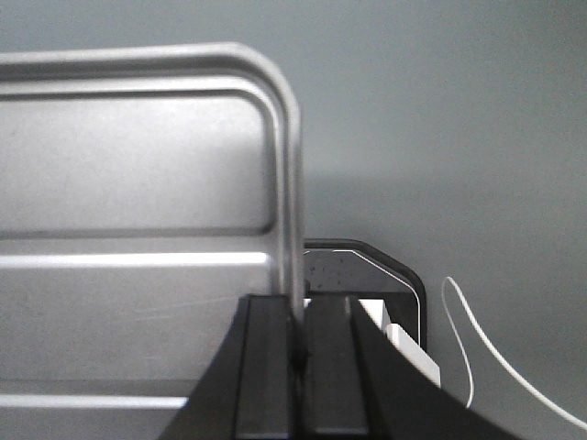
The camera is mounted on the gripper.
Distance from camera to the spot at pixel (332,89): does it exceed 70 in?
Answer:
No.
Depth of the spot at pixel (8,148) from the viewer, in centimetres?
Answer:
About 12 cm.
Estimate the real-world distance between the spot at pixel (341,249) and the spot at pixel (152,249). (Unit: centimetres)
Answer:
About 90 cm.
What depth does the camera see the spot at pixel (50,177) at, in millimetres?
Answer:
About 121 mm.
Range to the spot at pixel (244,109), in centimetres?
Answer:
About 12 cm.
